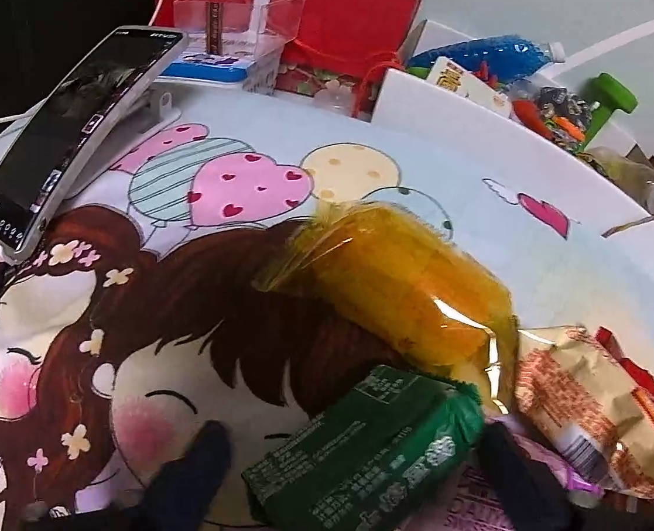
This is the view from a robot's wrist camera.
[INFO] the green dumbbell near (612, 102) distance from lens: 36.9 centimetres.
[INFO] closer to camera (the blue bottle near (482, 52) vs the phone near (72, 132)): The phone.
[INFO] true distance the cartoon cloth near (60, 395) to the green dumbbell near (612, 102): 65.5 centimetres.
